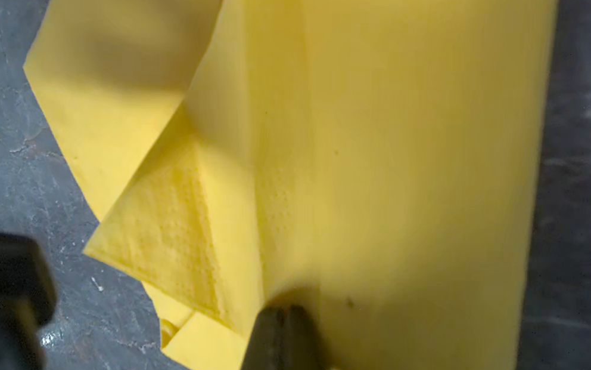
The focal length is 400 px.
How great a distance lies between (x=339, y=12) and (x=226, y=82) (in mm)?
29

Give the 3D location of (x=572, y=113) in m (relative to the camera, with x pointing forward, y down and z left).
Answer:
(0.063, -0.011, -0.043)

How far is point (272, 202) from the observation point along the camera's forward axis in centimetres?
8.9

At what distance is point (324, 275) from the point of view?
8.8 cm

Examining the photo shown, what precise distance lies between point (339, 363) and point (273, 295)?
19mm

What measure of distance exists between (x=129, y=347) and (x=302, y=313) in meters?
0.117

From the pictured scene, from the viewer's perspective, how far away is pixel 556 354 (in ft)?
0.258

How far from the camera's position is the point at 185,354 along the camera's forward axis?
0.466ft

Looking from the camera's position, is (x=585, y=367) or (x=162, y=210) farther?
(x=162, y=210)

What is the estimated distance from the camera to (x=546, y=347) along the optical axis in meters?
0.079

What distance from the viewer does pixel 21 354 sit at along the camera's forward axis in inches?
2.53

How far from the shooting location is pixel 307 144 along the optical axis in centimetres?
8.0

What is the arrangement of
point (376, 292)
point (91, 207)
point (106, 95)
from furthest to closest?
1. point (91, 207)
2. point (106, 95)
3. point (376, 292)

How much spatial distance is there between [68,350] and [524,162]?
9.36 inches

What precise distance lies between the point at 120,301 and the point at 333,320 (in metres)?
0.117

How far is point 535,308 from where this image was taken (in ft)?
0.255

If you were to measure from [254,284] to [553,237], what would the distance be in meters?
0.062

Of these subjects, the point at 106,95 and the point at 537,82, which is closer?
the point at 537,82

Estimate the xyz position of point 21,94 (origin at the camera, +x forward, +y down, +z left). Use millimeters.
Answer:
(171, -38, 122)

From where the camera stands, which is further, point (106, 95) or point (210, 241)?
point (106, 95)

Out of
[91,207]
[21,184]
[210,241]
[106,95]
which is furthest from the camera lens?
[21,184]

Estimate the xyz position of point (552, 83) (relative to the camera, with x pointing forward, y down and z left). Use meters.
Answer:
(0.062, -0.015, -0.040)

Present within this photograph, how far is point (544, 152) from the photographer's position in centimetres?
6.7
